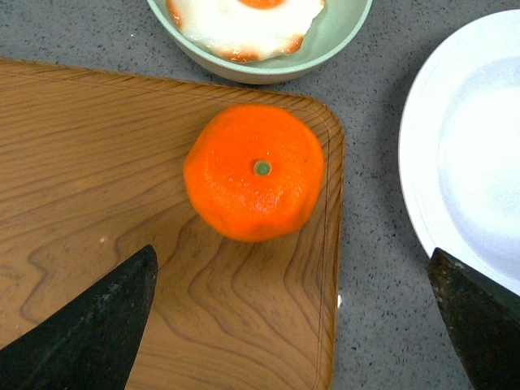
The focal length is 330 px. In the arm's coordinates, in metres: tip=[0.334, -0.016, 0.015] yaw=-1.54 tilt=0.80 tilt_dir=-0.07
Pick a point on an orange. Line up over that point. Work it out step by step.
Orange: at (253, 170)
Where the gripper would land: (255, 273)
Offset right in the picture ~ -0.010 m
Offset up in the picture ~ 0.041 m
Picture right, in the arm's axes = (cos(yaw), sin(yaw)) = (cos(-1.54), sin(-1.54)) = (0.031, -1.000)
Picture up, in the arm's axes = (-sin(yaw), cos(yaw)) = (1.000, 0.031)
Move = offset right * picture right + offset up * picture up = -0.010 * (0.031, -1.000) + 0.041 * (1.000, 0.031) = (0.041, 0.011) m
Goal = tip + move = (0.334, -0.016) + (0.041, 0.011) = (0.375, -0.005) m
Length of the move = sqrt(0.041**2 + 0.011**2) = 0.042 m
Lined up before moving (within 0.02 m)? 0.042 >= 0.02, so no
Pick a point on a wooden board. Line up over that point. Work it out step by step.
Wooden board: at (96, 142)
Where the gripper would land: (255, 273)
Offset right in the picture ~ -0.102 m
Offset up in the picture ~ 0.075 m
Picture right, in the arm's axes = (cos(yaw), sin(yaw)) = (cos(-1.54), sin(-1.54)) = (0.031, -1.000)
Picture up, in the arm's axes = (-sin(yaw), cos(yaw)) = (1.000, 0.031)
Move = offset right * picture right + offset up * picture up = -0.102 * (0.031, -1.000) + 0.075 * (1.000, 0.031) = (0.072, 0.104) m
Goal = tip + move = (0.334, -0.016) + (0.072, 0.104) = (0.406, 0.088) m
Length of the move = sqrt(0.072**2 + 0.104**2) = 0.126 m
Lined up before moving (within 0.02 m)? 0.126 >= 0.02, so no
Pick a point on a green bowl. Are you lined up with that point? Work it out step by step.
Green bowl: at (338, 23)
Where the gripper would land: (255, 273)
Offset right in the picture ~ 0.044 m
Offset up in the picture ~ 0.151 m
Picture right, in the arm's axes = (cos(yaw), sin(yaw)) = (cos(-1.54), sin(-1.54)) = (0.031, -1.000)
Picture up, in the arm's axes = (-sin(yaw), cos(yaw)) = (1.000, 0.031)
Move = offset right * picture right + offset up * picture up = 0.044 * (0.031, -1.000) + 0.151 * (1.000, 0.031) = (0.152, -0.039) m
Goal = tip + move = (0.334, -0.016) + (0.152, -0.039) = (0.486, -0.055) m
Length of the move = sqrt(0.152**2 + (-0.039)**2) = 0.157 m
Lined up (within 0.02 m)? 0.157 >= 0.02, so no
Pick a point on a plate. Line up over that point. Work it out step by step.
Plate: at (459, 136)
Where the gripper would land: (255, 273)
Offset right in the picture ~ 0.148 m
Offset up in the picture ~ 0.101 m
Picture right, in the arm's axes = (cos(yaw), sin(yaw)) = (cos(-1.54), sin(-1.54)) = (0.031, -1.000)
Picture up, in the arm's axes = (-sin(yaw), cos(yaw)) = (1.000, 0.031)
Move = offset right * picture right + offset up * picture up = 0.148 * (0.031, -1.000) + 0.101 * (1.000, 0.031) = (0.106, -0.145) m
Goal = tip + move = (0.334, -0.016) + (0.106, -0.145) = (0.440, -0.161) m
Length of the move = sqrt(0.106**2 + (-0.145)**2) = 0.180 m
Lined up before moving (within 0.02 m)? 0.180 >= 0.02, so no
